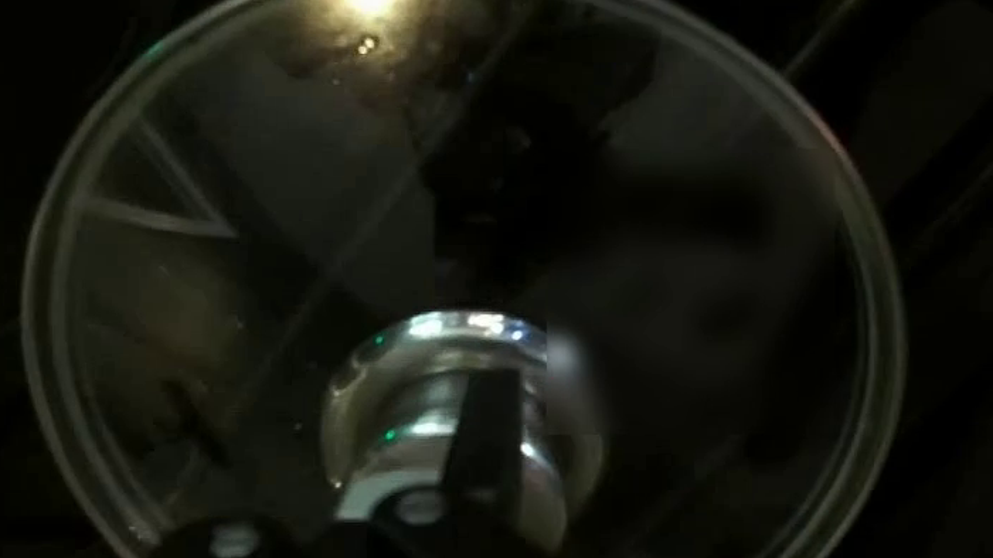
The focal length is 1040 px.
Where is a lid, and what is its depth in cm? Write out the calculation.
Pixel: (445, 156)
Edges: (34, 227), (901, 325)
Size in pixels = sqrt((901 - 34)^2 + (325 - 227)^2) = 873 px
Physical size ≈ 18.3 cm
Distance = focal length * physical size / size in pixels = 1040 * 18.3 / 873 = 21.8 cm
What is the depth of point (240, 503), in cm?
26.4
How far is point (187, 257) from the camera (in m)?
0.227
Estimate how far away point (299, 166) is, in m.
0.219
